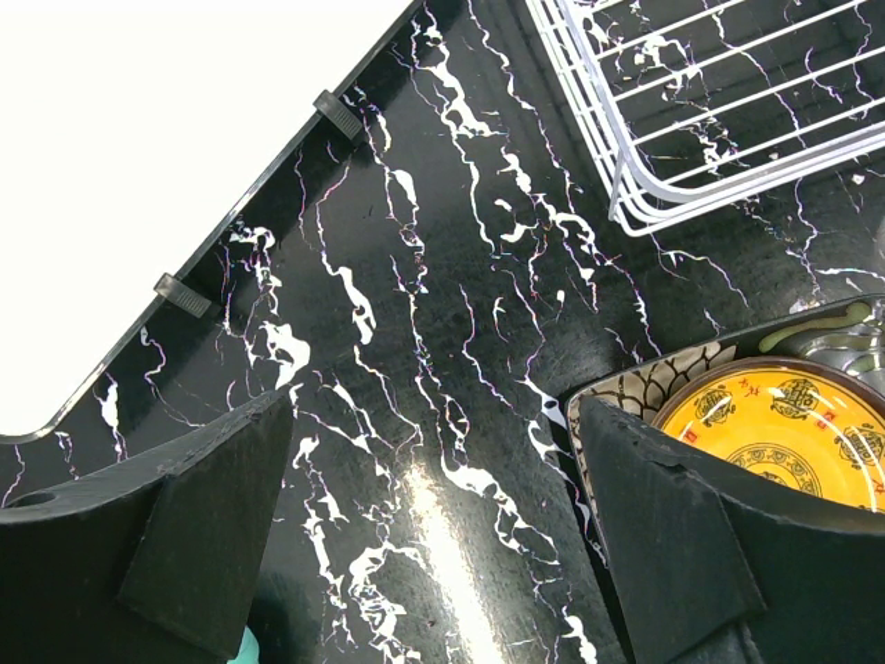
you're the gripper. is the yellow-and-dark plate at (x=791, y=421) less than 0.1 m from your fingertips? no
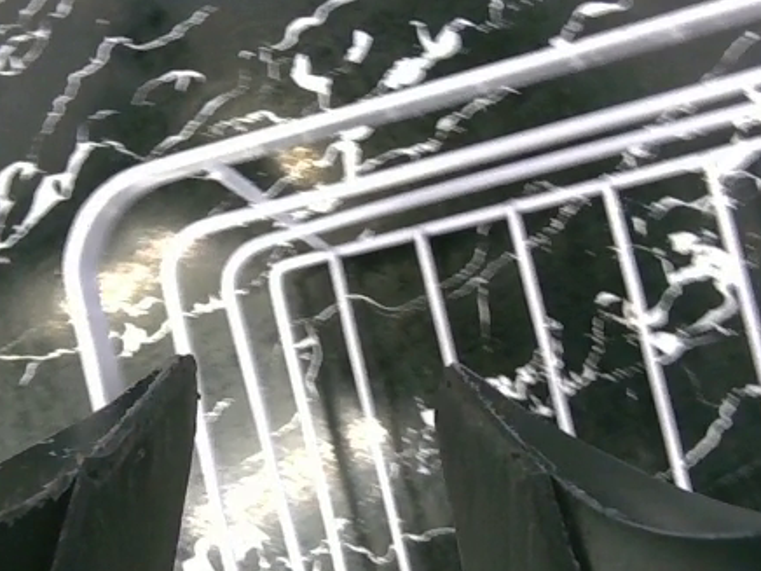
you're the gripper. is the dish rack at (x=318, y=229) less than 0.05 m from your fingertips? no
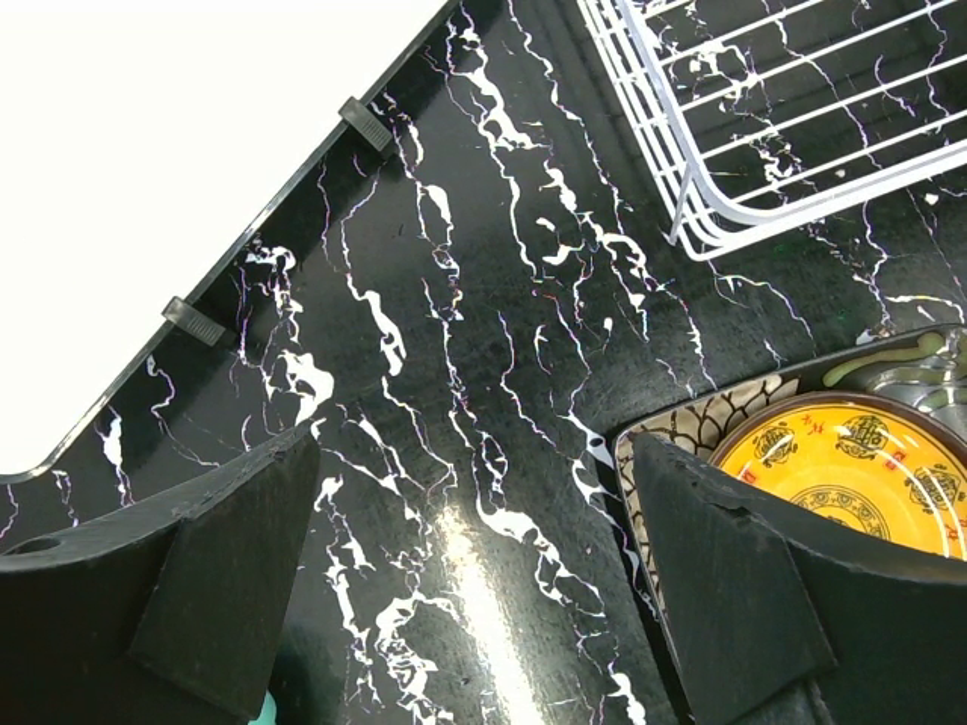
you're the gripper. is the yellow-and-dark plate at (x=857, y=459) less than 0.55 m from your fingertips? yes
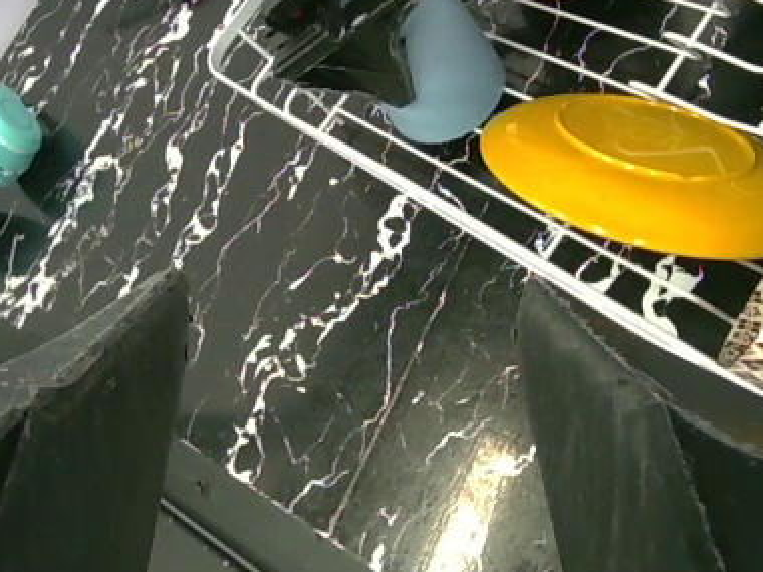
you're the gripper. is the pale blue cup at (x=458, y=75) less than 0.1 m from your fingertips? no
